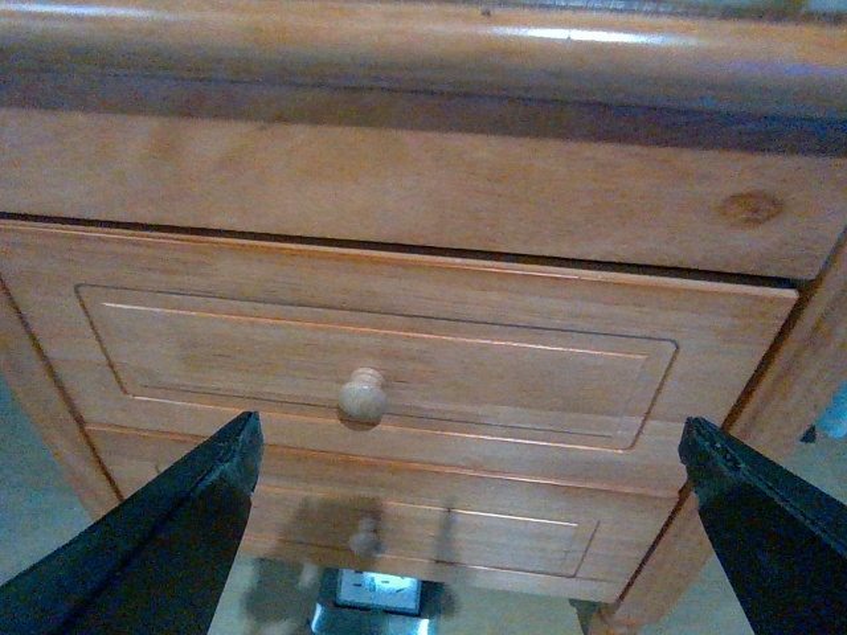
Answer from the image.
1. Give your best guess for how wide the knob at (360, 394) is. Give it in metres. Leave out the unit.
0.027
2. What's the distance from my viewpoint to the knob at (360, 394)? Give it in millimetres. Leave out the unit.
275
